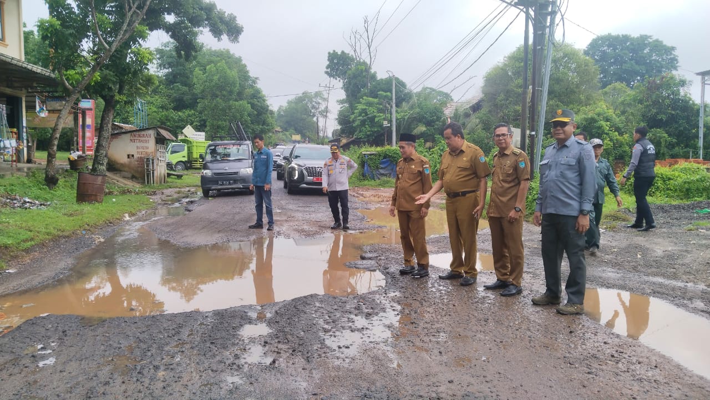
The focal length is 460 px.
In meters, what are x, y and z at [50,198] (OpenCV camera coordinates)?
(-7.66, -0.05, 11.60)

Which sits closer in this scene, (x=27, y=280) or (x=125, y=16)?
(x=27, y=280)

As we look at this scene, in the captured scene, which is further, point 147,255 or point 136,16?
point 136,16

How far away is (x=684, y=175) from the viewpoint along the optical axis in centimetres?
1230

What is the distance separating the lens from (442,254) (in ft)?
22.9

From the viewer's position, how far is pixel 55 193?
12336 mm

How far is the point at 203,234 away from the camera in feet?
27.4

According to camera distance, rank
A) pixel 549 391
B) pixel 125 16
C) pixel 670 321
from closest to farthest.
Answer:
pixel 549 391 < pixel 670 321 < pixel 125 16

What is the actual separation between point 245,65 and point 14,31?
46.9 m

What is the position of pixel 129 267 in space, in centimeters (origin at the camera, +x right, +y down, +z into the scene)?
(-297, 89, 607)

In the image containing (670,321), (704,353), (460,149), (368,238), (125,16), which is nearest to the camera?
(704,353)

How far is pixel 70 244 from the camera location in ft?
24.2

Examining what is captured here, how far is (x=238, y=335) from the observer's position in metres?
3.68

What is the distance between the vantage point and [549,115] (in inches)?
1074

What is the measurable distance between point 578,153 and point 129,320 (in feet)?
14.1

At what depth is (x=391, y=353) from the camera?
338 centimetres

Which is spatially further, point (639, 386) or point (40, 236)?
point (40, 236)

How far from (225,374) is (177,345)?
0.68 meters

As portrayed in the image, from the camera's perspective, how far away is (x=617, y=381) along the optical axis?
2920 mm

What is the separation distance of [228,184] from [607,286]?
11727 millimetres

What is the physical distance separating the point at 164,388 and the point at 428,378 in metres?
1.65

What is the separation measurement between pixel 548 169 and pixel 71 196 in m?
12.4

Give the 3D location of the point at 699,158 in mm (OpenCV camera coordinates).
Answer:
(18071, -2195, 24203)
